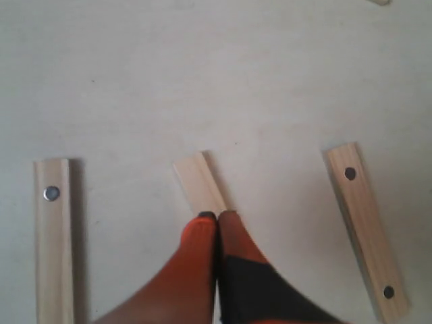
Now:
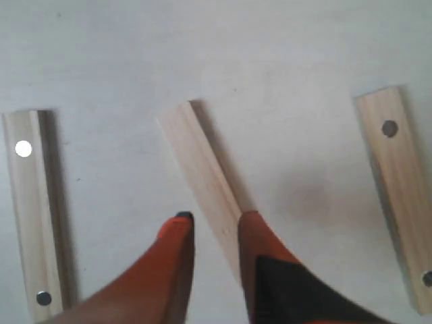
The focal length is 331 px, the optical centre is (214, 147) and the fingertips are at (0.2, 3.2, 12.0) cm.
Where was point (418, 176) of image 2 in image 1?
[373, 209]
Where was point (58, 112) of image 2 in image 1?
[84, 161]
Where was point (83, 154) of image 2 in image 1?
[104, 198]
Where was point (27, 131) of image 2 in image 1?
[57, 177]
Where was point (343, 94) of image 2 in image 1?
[314, 148]
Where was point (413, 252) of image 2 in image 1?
[375, 271]
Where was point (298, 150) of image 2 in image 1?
[284, 191]
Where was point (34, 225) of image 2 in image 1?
[55, 267]
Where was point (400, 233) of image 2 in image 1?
[364, 256]
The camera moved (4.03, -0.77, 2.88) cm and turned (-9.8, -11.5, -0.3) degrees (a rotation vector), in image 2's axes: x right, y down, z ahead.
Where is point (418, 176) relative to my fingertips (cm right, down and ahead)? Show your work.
In image 1: (373, 209)
Lens distortion: small
Without the rotation = (373, 209) rotated by (9.8, 11.5, 0.3) degrees = (460, 157)
Disparity in x = 460 − 418 = 42 px
Pixels from centre = 460 − 214 = 246 px
Depth = (focal length × move right − pixels from centre × move ahead) ÷ disparity = (331 × 4.03 − 246 × 2.88) ÷ 42 = (1333.93 − 708.48) ÷ 42 = 625.45 ÷ 42 = 14.9 cm
Right of the camera = (x − centre x) × depth ÷ focal length = (418 − 214) × 14.9 ÷ 331 = 9.2 cm
Down from the camera = (y − centre y) × depth ÷ focal length = (176 − 147) × 14.9 ÷ 331 = 1.3 cm
From the fingertips = (right, down, depth) − fingertips = (9.2, 1.3, 14.9) − (0.2, 3.2, 12.0) = (9.0, -1.9, 2.9) cm
If I closed now, would that point be between the fingertips? no
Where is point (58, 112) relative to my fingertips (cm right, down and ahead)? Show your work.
In image 1: (84, 161)
Lens distortion: small
Without the rotation = (84, 161) rotated by (9.8, 11.5, 0.3) degrees = (156, 104)
Disparity in x = 156 − 58 = 98 px
Pixels from centre = 156 − 214 = -58 px
Depth = (focal length × move right − pixels from centre × move ahead) ÷ disparity = (331 × 4.03 − (-58) × 2.88) ÷ 98 = (1333.93 − (-167.04)) ÷ 98 = 1500.97 ÷ 98 = 15.3 cm
Right of the camera = (x − centre x) × depth ÷ focal length = (58 − 214) × 15.3 ÷ 331 = -7.2 cm
Down from the camera = (y − centre y) × depth ÷ focal length = (112 − 147) × 15.3 ÷ 331 = -1.6 cm
From the fingertips = (right, down, depth) − fingertips = (-7.2, -1.6, 15.3) − (0.2, 3.2, 12.0) = (-7.4, -4.8, 3.3) cm
If I closed now, would that point be between the fingertips? no
